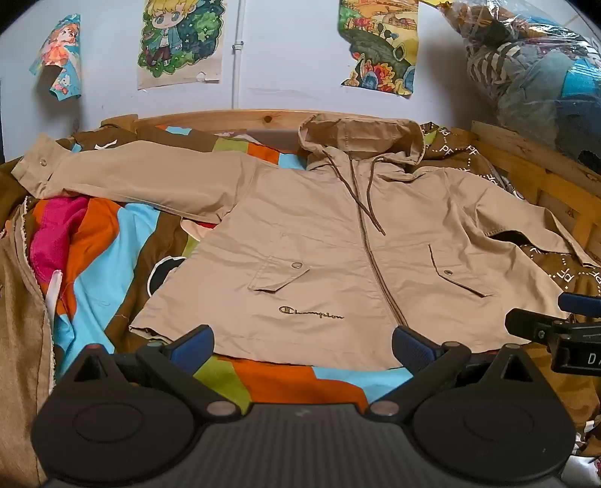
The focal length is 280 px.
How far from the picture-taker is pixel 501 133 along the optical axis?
2.017 ft

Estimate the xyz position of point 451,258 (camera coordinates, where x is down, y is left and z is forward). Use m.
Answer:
(-0.006, -0.255, 0.434)

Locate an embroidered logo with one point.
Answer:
(312, 314)

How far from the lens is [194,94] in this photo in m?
0.652

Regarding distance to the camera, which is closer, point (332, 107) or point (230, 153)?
point (230, 153)

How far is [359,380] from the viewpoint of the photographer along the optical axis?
238mm

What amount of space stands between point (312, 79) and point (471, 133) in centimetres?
53.3

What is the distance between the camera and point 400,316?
30.9 cm

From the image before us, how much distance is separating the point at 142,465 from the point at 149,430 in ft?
0.036

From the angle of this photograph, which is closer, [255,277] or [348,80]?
[255,277]

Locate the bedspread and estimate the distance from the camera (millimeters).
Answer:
(113, 244), 307 millimeters

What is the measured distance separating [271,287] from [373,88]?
708mm

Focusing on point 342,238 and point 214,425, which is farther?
point 342,238

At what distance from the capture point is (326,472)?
0.135ft

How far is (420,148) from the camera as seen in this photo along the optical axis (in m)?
0.594

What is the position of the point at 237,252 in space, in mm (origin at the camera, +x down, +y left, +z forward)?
(-16, 98, 414)

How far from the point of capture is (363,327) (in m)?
0.309

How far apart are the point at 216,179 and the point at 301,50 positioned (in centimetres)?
48.9

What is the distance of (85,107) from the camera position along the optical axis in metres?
0.580
